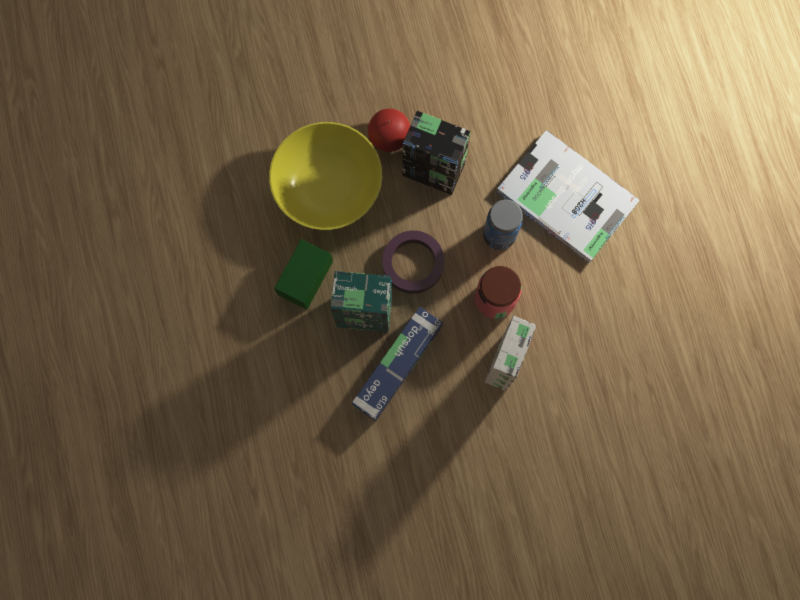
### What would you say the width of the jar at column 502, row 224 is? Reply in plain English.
The breadth of the jar at column 502, row 224 is about 0.06 m.

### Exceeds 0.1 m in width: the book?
Yes.

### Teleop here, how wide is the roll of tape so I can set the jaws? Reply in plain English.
In reality, the roll of tape is 0.11 m wide.

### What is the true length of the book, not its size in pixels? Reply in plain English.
Physically, the book is about 0.21 m in length.

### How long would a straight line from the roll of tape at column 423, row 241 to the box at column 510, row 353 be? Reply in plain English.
The distance separating the roll of tape at column 423, row 241 and the box at column 510, row 353 is roughly 0.30 m.

